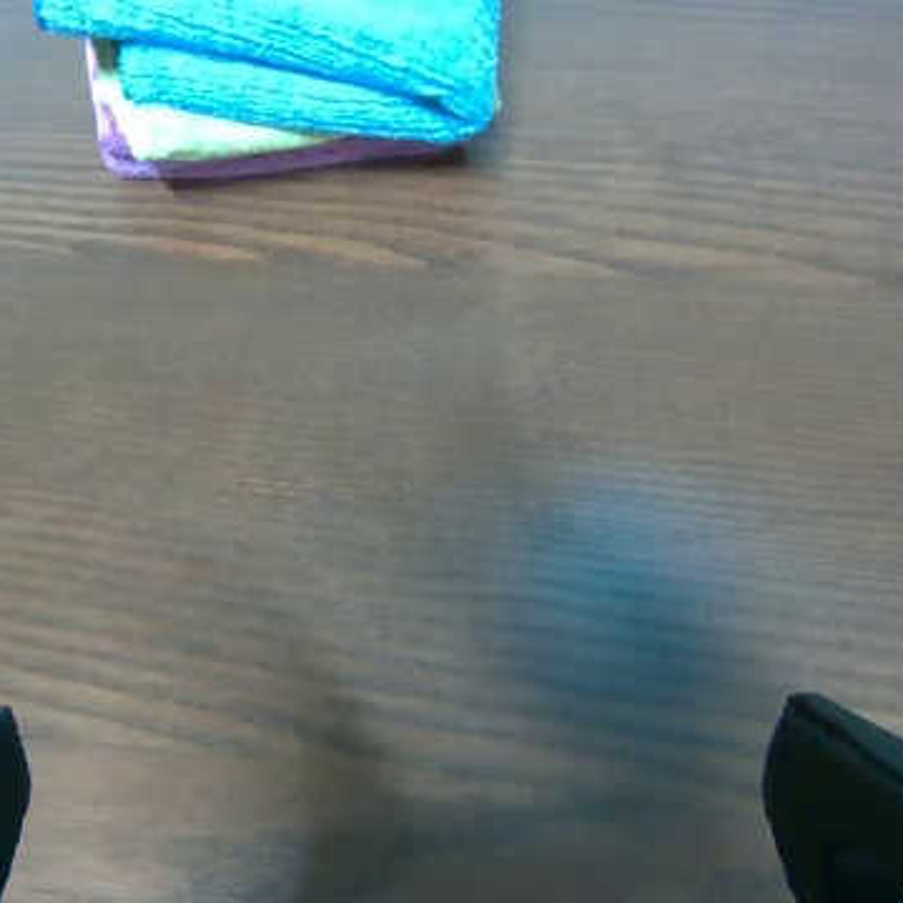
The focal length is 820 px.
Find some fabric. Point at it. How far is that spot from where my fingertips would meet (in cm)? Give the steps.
Where the fingertips would meet: at (370, 741), depth ≈ 9.5 cm
Fabric: at (342, 66), depth ≈ 27.8 cm
Ahead = object depth - fingertip depth = 27.8 - 9.5 = 18.3 cm
Right of the fingertips ≈ -1.2 cm
Down from the fingertips ≈ -16.7 cm
Straight-line distance = sqrt(ahead^2 + right^2 + down^2) = sqrt(18.3^2 + (-1.2)^2 + (-16.7)^2) = 24.8 cm
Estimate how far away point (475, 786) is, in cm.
19.1
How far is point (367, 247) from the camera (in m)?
0.306
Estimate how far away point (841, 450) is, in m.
0.243
